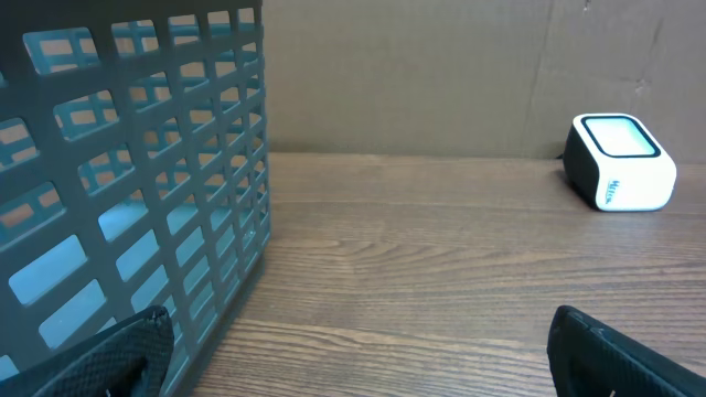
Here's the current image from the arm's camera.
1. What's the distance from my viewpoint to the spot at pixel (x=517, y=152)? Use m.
About 0.595 m.
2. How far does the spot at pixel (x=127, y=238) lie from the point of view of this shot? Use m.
Somewhere near 0.160 m.
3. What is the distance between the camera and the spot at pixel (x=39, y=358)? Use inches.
Somewhere near 5.0 in.
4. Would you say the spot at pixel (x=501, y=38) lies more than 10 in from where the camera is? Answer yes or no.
Yes.
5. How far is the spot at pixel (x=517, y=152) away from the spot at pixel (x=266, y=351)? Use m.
The distance is about 0.503 m.
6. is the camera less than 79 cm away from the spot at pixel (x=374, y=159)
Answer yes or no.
Yes.
